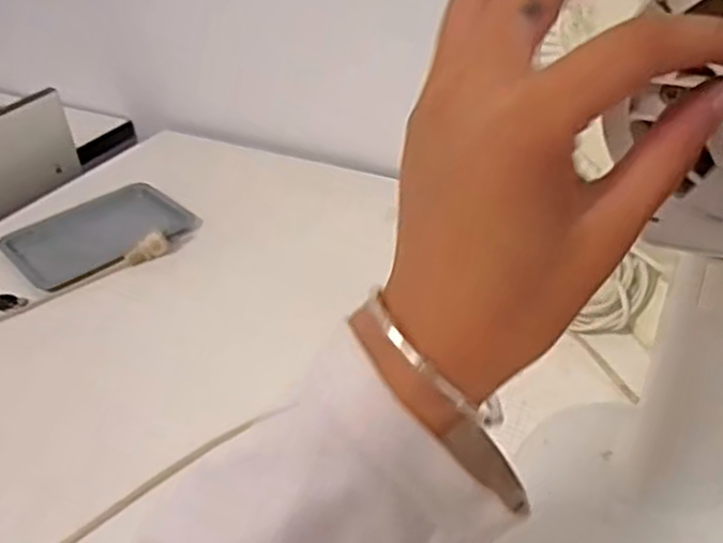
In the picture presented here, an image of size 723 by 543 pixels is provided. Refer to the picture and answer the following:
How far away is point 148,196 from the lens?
846 millimetres

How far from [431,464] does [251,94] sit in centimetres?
100.8

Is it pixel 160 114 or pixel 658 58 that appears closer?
pixel 658 58

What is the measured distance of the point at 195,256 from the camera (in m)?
0.765

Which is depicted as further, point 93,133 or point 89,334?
point 93,133

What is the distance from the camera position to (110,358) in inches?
27.29

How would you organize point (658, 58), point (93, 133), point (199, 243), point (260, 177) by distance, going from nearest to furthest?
point (658, 58)
point (199, 243)
point (260, 177)
point (93, 133)

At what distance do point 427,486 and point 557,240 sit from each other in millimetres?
85

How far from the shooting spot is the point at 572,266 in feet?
0.670

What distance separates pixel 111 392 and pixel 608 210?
0.572 m

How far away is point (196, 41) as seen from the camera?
3.537 ft

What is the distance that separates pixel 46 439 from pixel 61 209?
29.9 centimetres

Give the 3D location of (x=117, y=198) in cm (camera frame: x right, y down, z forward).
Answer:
(-26.9, -8.1, 85.0)

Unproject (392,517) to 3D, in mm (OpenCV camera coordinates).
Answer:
(9, 74, 231)

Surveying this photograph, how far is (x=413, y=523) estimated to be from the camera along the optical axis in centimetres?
23.5

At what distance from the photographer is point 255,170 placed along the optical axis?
88.6cm

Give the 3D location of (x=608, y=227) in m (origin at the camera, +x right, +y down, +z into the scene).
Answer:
(0.068, -0.012, 0.207)

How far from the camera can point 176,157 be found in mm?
927

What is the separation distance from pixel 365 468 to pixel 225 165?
71.8 centimetres

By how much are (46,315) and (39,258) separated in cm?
12.1

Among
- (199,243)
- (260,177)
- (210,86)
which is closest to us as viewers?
(199,243)

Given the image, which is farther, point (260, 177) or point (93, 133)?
point (93, 133)

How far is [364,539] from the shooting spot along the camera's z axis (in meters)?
0.231
